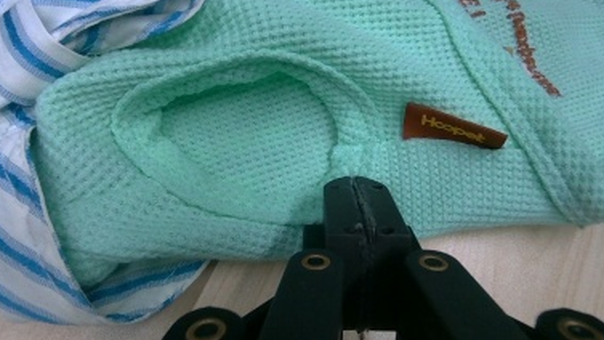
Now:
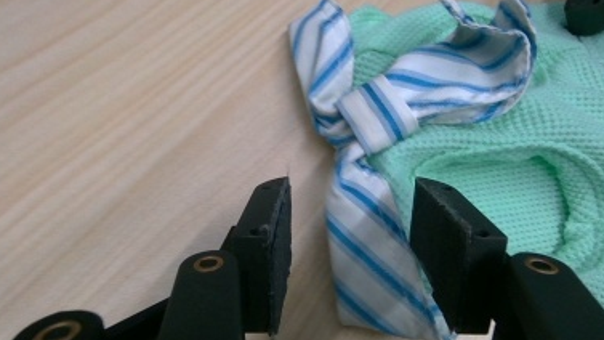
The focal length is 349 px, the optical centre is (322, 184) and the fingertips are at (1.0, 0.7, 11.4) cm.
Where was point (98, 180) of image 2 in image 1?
out of view
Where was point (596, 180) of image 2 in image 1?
[350, 91]
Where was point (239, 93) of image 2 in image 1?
out of view
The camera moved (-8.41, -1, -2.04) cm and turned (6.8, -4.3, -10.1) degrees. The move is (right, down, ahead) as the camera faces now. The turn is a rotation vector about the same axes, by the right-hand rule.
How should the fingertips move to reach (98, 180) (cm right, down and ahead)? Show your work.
Same point in image 1: out of view, so can't triangulate
Depth ≈ 12.8 cm
Right of the camera = (x − centre x) × depth / focal length = (98 − 322) × 12.8 / 349 = -8.2 cm
Down from the camera = (y − centre y) × depth / focal length = (180 − 184) × 12.8 / 349 = -0.1 cm
Offset = (right, down, depth) − fingertips = (-8.2, -0.1, 12.8) − (1.0, 0.7, 11.4) = (-9.2, -0.8, 1.4) cm
Between the fingers? no
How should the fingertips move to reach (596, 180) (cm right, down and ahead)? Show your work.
Same point in image 1: (350, 91)
Lens distortion: small
With the camera's turn undone = (350, 91) rotated by (-6.8, 4.3, 10.1) degrees = (388, 142)
Shift in x = 388 − 596 = -208 px
Pixels from centre = 388 − 322 = 66 px
Depth = (focal length × move right − pixels from centre × move ahead) / shift = (349 × (-8.41) − 66 × (-2.04)) / (-208) = (-2935.09 − (-134.64)) / (-208) = -2800.45 / (-208) = 13.5 cm
Right of the camera ≈ 10.8 cm
Down from the camera ≈ -0.2 cm
Offset = (right, down, depth) − fingertips = (10.8, -0.2, 13.5) − (1.0, 0.7, 11.4) = (9.8, -0.9, 2.1) cm
Between the fingers? no
